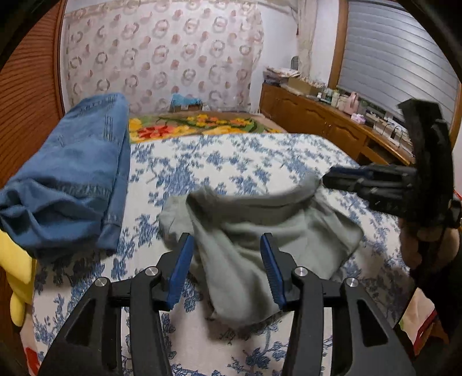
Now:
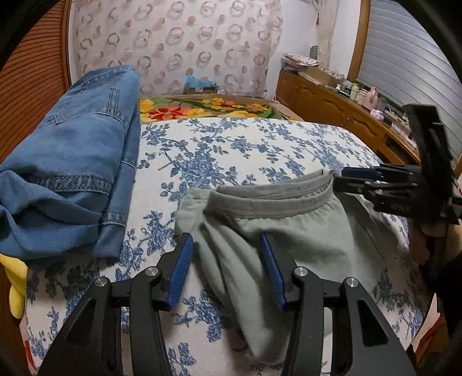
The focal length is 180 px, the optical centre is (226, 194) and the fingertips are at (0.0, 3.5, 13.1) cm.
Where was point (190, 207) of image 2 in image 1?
[169, 210]
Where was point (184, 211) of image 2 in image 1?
[165, 212]
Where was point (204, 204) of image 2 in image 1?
[180, 206]
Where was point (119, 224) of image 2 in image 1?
[116, 224]
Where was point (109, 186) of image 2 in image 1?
[109, 194]
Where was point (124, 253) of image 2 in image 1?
[120, 246]
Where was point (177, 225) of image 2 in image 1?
[161, 223]
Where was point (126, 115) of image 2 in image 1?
[119, 139]
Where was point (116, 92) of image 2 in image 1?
[110, 120]
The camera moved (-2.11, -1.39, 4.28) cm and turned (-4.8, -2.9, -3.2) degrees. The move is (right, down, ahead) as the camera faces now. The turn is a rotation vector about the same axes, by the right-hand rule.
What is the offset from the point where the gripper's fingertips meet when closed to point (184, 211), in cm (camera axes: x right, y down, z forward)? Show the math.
In image 1: (165, 212)
Lens distortion: small
With the camera's turn undone = (165, 212) rotated by (4.8, 2.9, 3.2) degrees = (175, 194)
Parallax in y = 194 − 211 = -17 px
Pixels from centre = 194 − 194 = 0 px
Depth = (focal length × move down − pixels from centre × move ahead) ÷ parallax = (180 × (-1.39) − 0 × 4.28) ÷ (-17) = (-250.2 − 0) ÷ (-17) = -250.2 ÷ (-17) = 14.7 cm
Right of the camera = (x − centre x) × depth ÷ focal length = (184 − 226) × 14.7 ÷ 180 = -3.4 cm
Down from the camera = (y − centre y) × depth ÷ focal length = (211 − 194) × 14.7 ÷ 180 = 1.4 cm
Offset = (right, down, depth) − fingertips = (-3.4, 1.4, 14.7) − (0.0, 3.5, 13.1) = (-3.4, -2.1, 1.6) cm
Between the fingers? no
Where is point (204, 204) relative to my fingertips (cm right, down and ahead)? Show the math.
In image 1: (180, 206)
Lens distortion: small
With the camera's turn undone = (180, 206) rotated by (4.8, 2.9, 3.2) degrees = (189, 189)
Parallax in x = 189 − 204 = -15 px
Pixels from centre = 189 − 226 = -37 px
Depth = (focal length × move right − pixels from centre × move ahead) ÷ parallax = (180 × (-2.11) − (-37) × 4.28) ÷ (-15) = (-379.8 − (-158.36)) ÷ (-15) = -221.44 ÷ (-15) = 14.8 cm
Right of the camera = (x − centre x) × depth ÷ focal length = (204 − 226) × 14.8 ÷ 180 = -1.8 cm
Down from the camera = (y − centre y) × depth ÷ focal length = (204 − 194) × 14.8 ÷ 180 = 0.8 cm
Offset = (right, down, depth) − fingertips = (-1.8, 0.8, 14.8) − (0.0, 3.5, 13.1) = (-1.8, -2.7, 1.7) cm
Between the fingers? no
